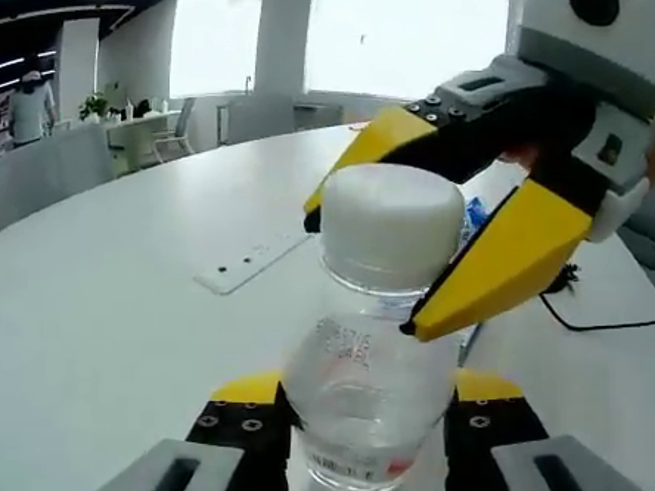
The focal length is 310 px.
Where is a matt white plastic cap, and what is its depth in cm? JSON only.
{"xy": [393, 224], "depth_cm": 6.3}
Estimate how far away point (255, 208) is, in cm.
49.8
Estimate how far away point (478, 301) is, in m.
0.07
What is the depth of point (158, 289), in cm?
28.0
